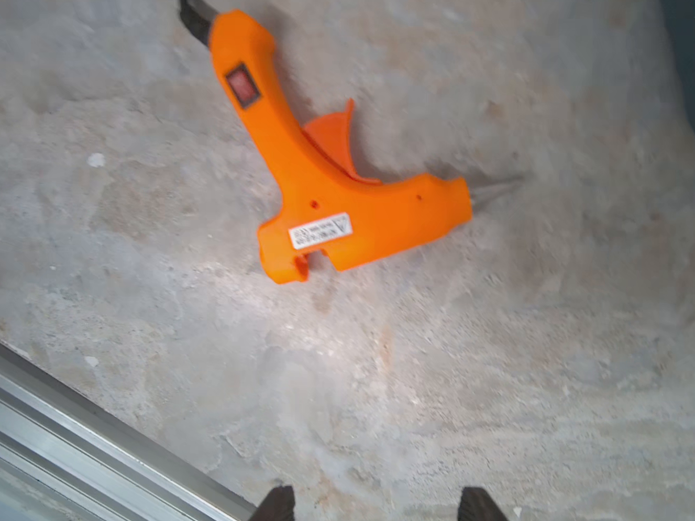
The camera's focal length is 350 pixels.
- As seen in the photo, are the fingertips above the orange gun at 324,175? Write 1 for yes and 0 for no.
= 0
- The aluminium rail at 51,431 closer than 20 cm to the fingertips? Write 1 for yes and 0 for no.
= 0
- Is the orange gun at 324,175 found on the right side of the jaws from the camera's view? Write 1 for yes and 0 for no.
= 0
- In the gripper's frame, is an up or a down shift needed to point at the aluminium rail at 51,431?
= down
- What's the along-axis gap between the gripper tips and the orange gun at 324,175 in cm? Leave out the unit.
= 10.3
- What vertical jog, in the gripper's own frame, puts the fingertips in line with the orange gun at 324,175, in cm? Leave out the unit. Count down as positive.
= -6.4
